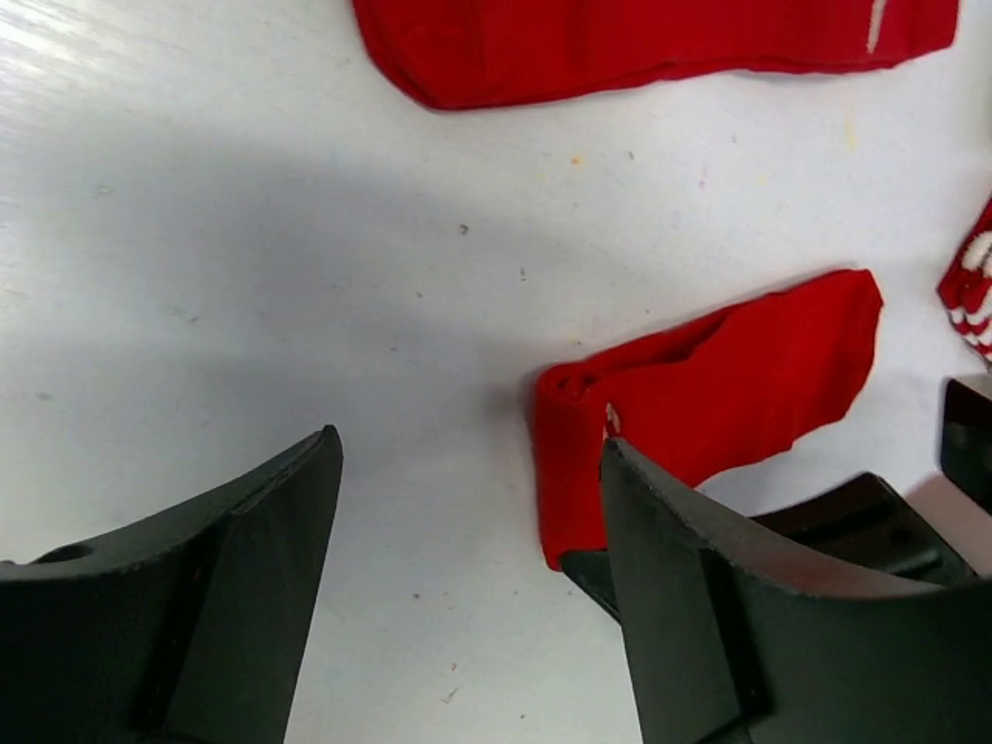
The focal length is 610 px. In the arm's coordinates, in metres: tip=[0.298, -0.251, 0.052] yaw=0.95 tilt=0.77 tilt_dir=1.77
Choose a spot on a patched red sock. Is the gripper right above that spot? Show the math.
Patched red sock: pixel (651, 47)
Spot straight below the gripper: (397, 394)
Error right in the picture ≈ 0.072 m
Error up in the picture ≈ 0.097 m
Picture right, in the arm's axes = (cos(yaw), sin(yaw)) = (cos(0.95), sin(0.95)) = (0.582, 0.813)
Picture up, in the arm's axes = (-sin(yaw), cos(yaw)) = (-0.813, 0.582)
Move = error right × picture right + error up × picture up = 0.072 × (0.582, 0.813) + 0.097 × (-0.813, 0.582) = (-0.037, 0.115) m
Target = tip + move = (0.298, -0.251) + (-0.037, 0.115) = (0.261, -0.136) m
Length of the move = √((-0.037)² + 0.115²) = 0.121 m
Lined up (within 0.02 m)? 0.121 ≥ 0.02, so no
